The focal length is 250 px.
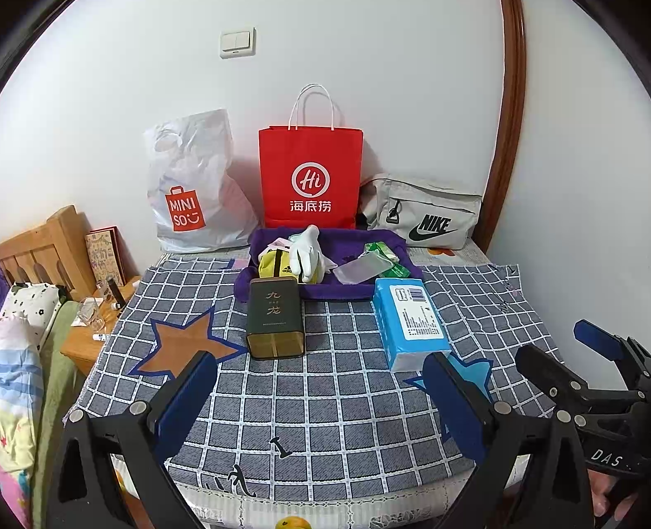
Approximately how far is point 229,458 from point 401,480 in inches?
8.11

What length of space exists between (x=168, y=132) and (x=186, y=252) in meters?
0.292

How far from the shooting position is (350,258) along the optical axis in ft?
1.876

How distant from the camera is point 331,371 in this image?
0.343 m

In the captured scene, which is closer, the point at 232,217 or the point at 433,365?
the point at 433,365

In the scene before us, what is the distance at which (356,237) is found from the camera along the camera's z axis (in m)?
0.616

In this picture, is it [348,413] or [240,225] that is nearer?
[348,413]

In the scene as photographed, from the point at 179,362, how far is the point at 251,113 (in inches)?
22.88

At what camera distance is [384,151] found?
0.644 m

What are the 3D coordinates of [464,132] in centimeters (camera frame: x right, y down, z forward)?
(42.2, -40.8, 61.4)

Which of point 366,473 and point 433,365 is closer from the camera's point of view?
point 433,365

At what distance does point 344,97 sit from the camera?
549 mm

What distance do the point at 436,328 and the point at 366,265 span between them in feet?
0.693

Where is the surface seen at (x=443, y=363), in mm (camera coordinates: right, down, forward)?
(49, 40, 91)

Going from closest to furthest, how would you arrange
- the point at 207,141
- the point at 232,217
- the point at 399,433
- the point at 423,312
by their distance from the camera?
1. the point at 399,433
2. the point at 423,312
3. the point at 207,141
4. the point at 232,217

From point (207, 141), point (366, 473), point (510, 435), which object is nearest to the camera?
point (510, 435)

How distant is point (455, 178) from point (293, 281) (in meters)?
0.627

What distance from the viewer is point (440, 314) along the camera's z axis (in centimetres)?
44.6

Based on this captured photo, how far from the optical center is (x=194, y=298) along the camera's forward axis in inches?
17.41

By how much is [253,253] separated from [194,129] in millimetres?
285

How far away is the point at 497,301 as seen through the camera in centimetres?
48.5

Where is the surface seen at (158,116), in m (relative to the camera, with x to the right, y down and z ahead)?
(-0.450, -0.417, 0.494)

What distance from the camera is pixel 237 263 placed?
538mm
